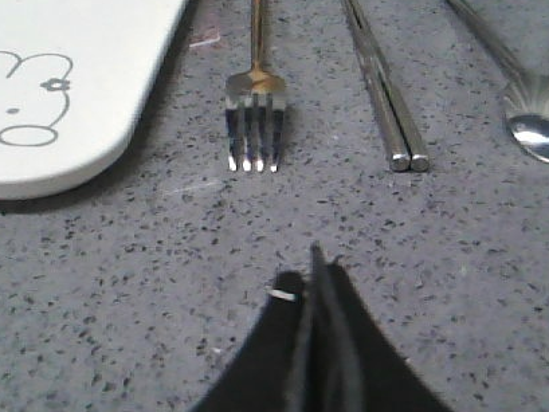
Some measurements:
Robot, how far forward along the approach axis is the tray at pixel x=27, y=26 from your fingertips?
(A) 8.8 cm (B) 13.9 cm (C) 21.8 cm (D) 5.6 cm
(C)
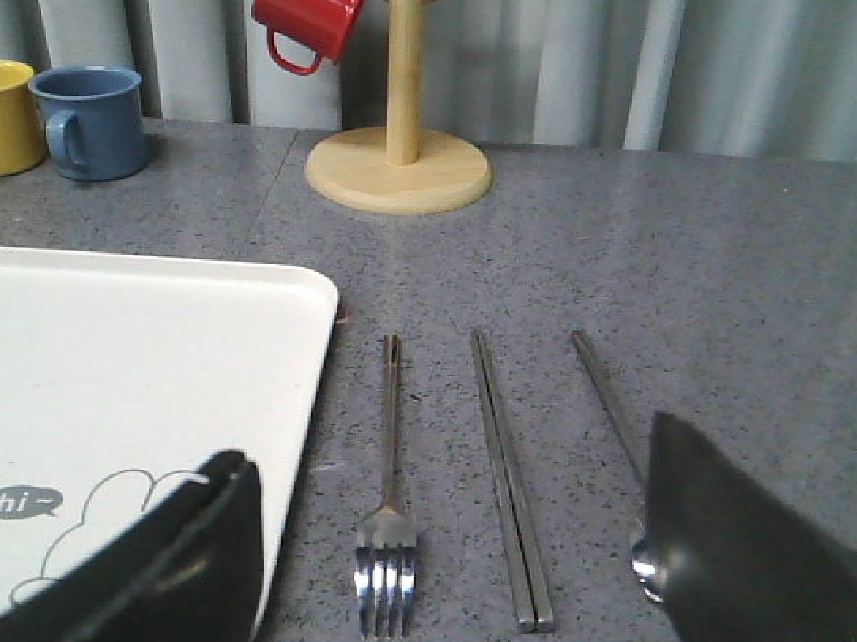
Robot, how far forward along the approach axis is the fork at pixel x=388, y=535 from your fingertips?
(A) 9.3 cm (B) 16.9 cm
(B)
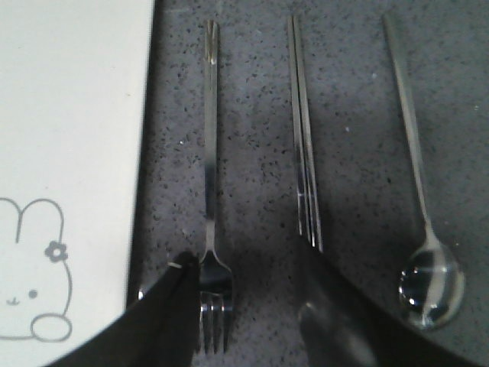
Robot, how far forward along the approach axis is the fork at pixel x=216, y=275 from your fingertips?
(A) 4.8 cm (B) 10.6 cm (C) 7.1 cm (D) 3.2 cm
(C)
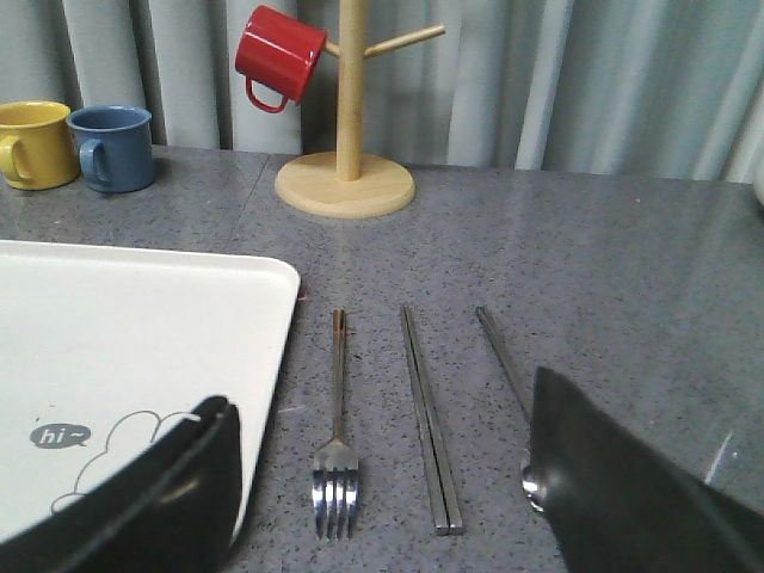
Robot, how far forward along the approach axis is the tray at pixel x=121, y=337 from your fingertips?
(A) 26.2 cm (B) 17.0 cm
(A)
